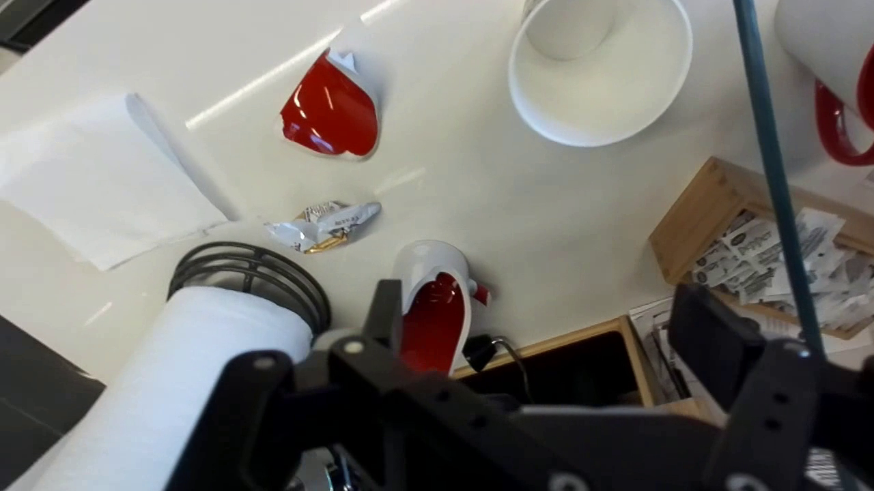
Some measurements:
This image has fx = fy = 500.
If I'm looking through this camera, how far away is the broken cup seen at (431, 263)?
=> roughly 0.437 meters
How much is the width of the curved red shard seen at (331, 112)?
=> roughly 0.066 meters
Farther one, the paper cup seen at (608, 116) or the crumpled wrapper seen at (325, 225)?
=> the crumpled wrapper
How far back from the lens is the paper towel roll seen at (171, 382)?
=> roughly 0.378 meters
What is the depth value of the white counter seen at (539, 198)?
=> roughly 0.432 meters
